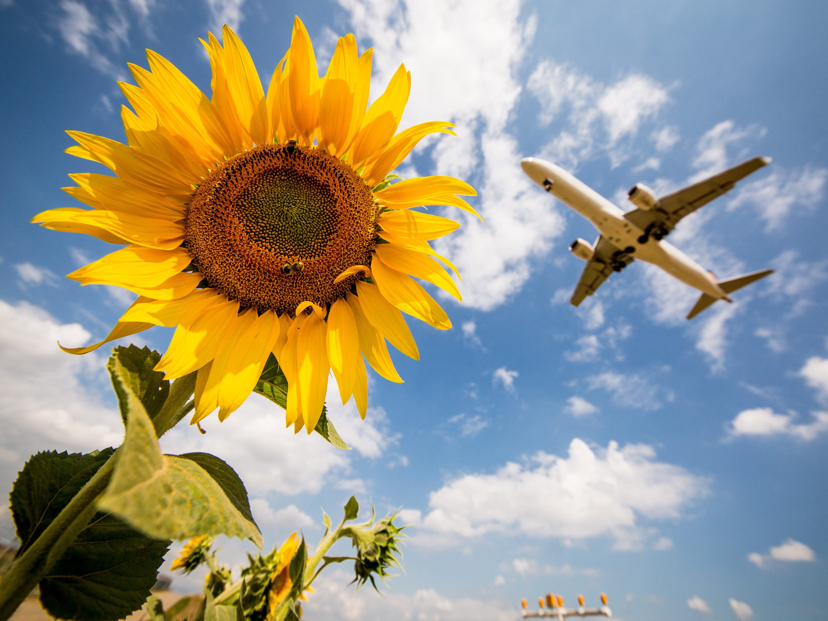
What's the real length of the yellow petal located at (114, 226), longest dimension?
0.079 m
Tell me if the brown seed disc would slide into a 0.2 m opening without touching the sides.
Yes
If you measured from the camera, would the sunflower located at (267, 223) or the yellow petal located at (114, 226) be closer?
The yellow petal
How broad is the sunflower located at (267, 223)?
0.244 m
